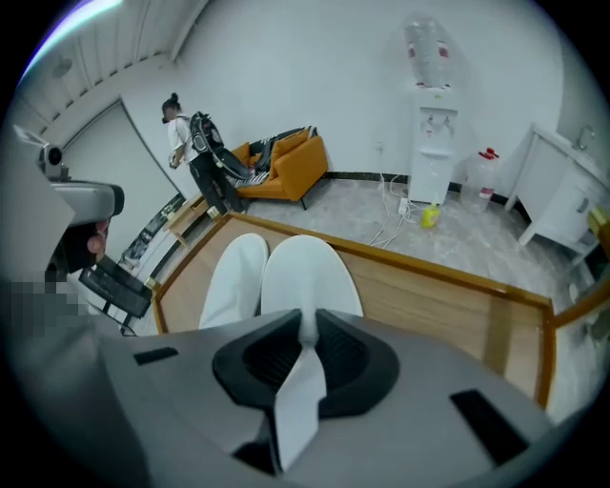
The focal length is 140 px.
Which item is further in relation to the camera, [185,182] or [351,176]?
[185,182]

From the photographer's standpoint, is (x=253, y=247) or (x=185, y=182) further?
(x=185, y=182)

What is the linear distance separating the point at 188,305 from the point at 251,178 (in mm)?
1588

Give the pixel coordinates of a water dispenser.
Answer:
(432, 144)

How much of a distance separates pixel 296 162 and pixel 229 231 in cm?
107.7

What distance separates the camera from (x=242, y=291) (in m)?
0.18

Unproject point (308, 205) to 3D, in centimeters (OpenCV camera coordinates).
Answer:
(-1.5, -38.3, 146.3)

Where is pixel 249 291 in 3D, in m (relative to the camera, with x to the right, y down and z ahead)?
(-0.083, 0.067, 0.180)

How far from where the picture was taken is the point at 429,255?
2.474ft

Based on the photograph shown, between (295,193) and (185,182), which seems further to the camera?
(185,182)

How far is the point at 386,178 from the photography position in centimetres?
130.0

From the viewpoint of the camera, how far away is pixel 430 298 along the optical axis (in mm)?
124

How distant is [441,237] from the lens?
0.78 metres

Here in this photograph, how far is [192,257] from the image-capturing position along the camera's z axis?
28.0 centimetres

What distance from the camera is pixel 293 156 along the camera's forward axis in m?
1.09

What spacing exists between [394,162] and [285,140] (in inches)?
39.86

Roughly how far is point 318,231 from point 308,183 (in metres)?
0.53

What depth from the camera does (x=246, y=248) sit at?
238 millimetres
